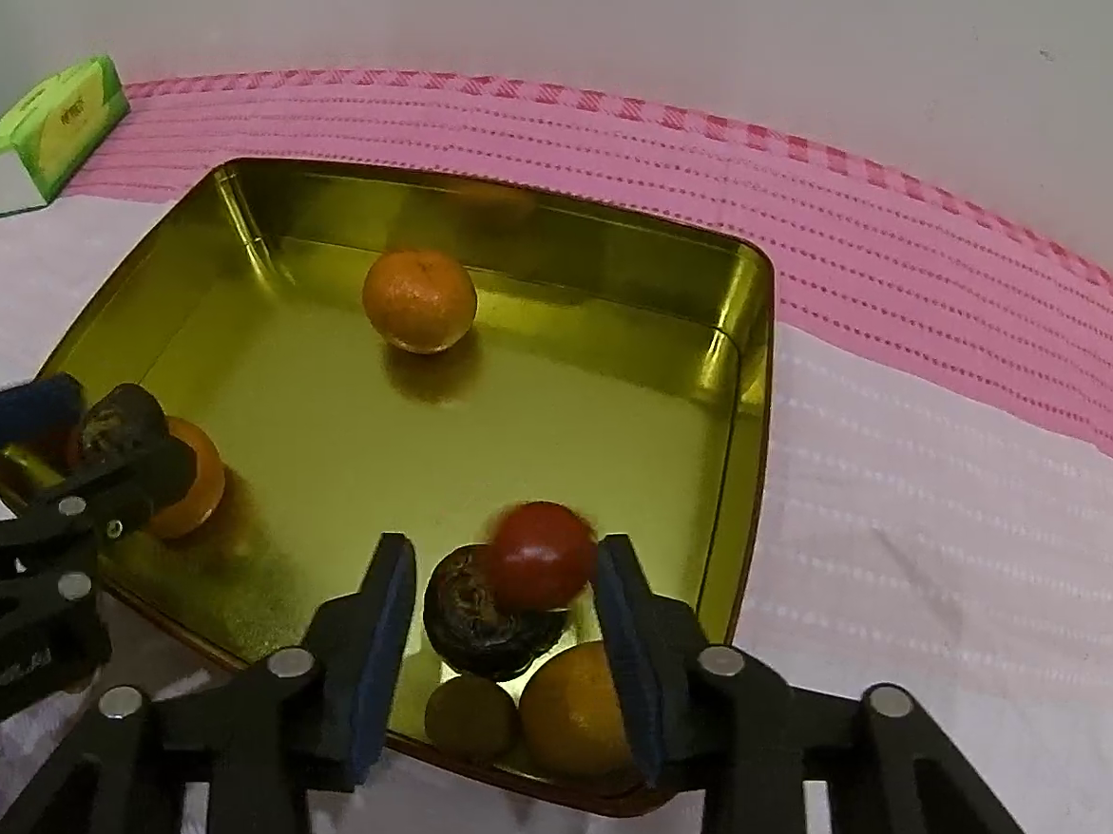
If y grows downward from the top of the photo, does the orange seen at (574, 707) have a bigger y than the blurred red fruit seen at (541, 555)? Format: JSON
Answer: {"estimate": "yes"}
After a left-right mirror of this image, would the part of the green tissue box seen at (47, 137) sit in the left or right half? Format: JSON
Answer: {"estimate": "right"}
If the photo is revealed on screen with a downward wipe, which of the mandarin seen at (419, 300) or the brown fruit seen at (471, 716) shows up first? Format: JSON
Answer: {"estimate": "the mandarin"}
